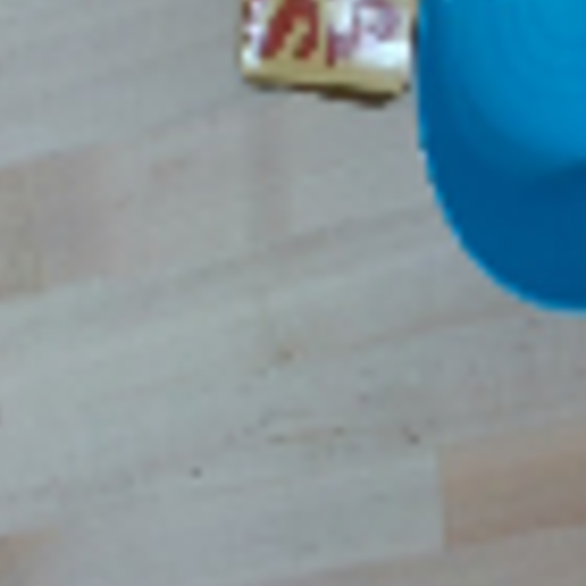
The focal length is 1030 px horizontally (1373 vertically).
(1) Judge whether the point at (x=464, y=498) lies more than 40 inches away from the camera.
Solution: no
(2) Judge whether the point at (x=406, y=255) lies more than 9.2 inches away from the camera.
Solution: yes
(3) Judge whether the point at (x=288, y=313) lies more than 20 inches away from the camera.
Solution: no
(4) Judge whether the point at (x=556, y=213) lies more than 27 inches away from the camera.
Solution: no
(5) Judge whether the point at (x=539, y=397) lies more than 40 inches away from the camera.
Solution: no
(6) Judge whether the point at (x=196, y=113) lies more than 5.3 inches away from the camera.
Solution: yes
